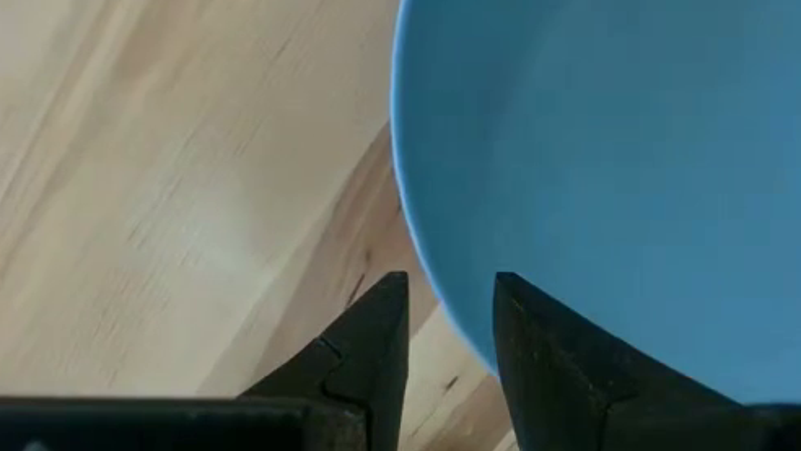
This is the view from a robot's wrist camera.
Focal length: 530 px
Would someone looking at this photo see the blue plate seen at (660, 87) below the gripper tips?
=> no
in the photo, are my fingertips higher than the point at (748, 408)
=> yes
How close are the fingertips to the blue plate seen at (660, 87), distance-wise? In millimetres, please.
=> 85
